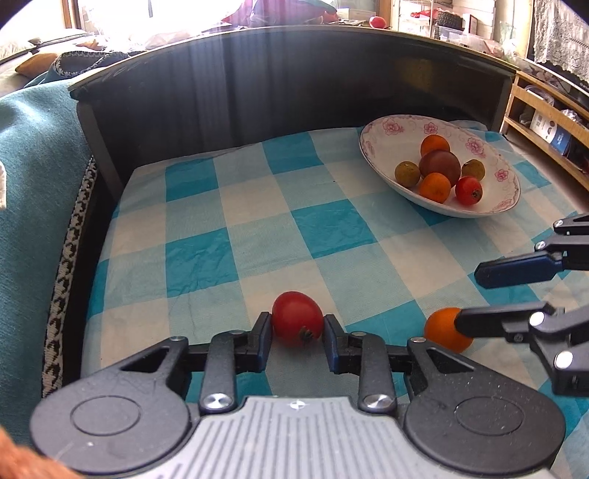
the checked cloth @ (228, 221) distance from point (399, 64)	26.8cm
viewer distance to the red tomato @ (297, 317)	13.3cm
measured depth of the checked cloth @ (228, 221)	22.1cm
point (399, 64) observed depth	25.0cm
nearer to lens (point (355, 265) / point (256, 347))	Point (256, 347)
